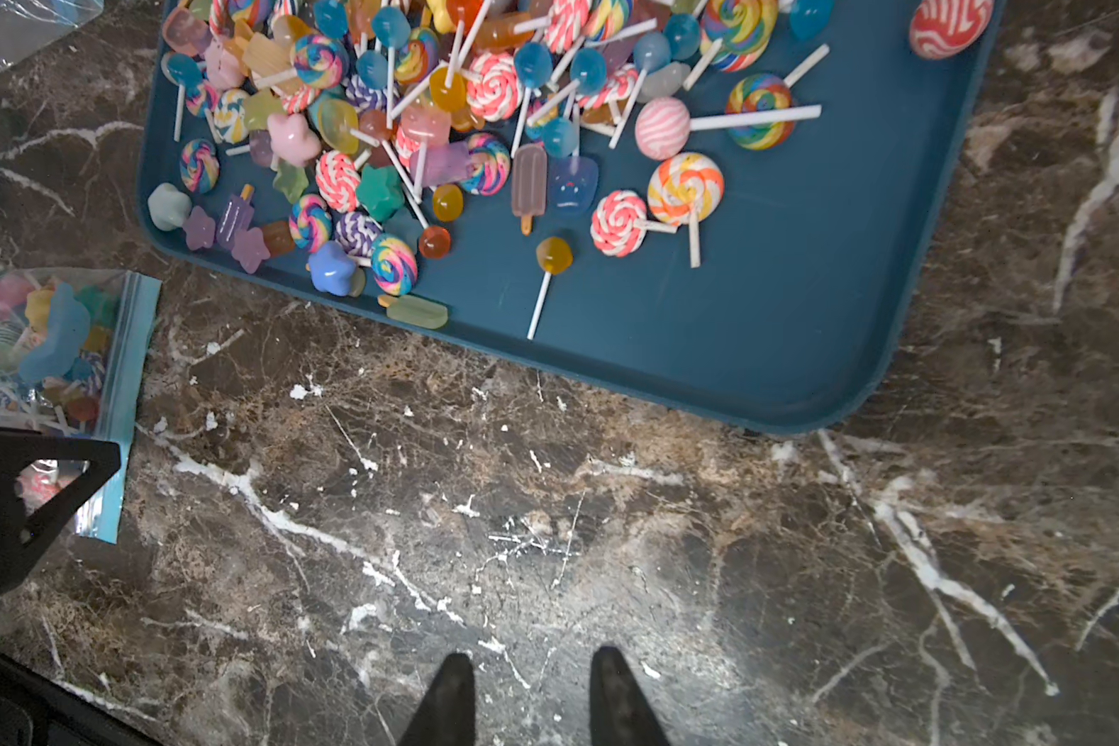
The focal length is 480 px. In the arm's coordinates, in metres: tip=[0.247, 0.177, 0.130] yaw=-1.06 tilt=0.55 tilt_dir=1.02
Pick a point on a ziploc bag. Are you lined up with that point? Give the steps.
Ziploc bag: at (30, 358)
Spot straight below the gripper: (610, 530)
Gap right in the picture ≈ -0.352 m
Gap up in the picture ≈ 0.077 m
Picture right, in the arm's axes = (cos(yaw), sin(yaw)) = (cos(-1.06), sin(-1.06)) = (0.489, -0.872)
Picture up, in the arm's axes = (-sin(yaw), cos(yaw)) = (0.872, 0.489)
Move = gap right × picture right + gap up × picture up = -0.352 × (0.489, -0.872) + 0.077 × (0.872, 0.489) = (-0.105, 0.345) m
New position = tip + move = (0.247, 0.177) + (-0.105, 0.345) = (0.142, 0.522) m
Distance to move = √((-0.105)² + 0.345²) = 0.361 m
Lined up (within 0.02 m)? 0.361 ≥ 0.02, so no
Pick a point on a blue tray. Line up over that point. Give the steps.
Blue tray: at (757, 340)
Spot straight below the gripper: (610, 530)
Gap right in the picture ≈ 0.058 m
Gap up in the picture ≈ 0.075 m
Picture right, in the arm's axes = (cos(yaw), sin(yaw)) = (cos(-1.06), sin(-1.06)) = (0.489, -0.872)
Picture up, in the arm's axes = (-sin(yaw), cos(yaw)) = (0.872, 0.489)
Move = gap right × picture right + gap up × picture up = 0.058 × (0.489, -0.872) + 0.075 × (0.872, 0.489) = (0.094, -0.014) m
New position = tip + move = (0.247, 0.177) + (0.094, -0.014) = (0.341, 0.163) m
Distance to move = √(0.094² + (-0.014)²) = 0.095 m
Lined up already (within 0.02 m)? 0.095 ≥ 0.02, so no
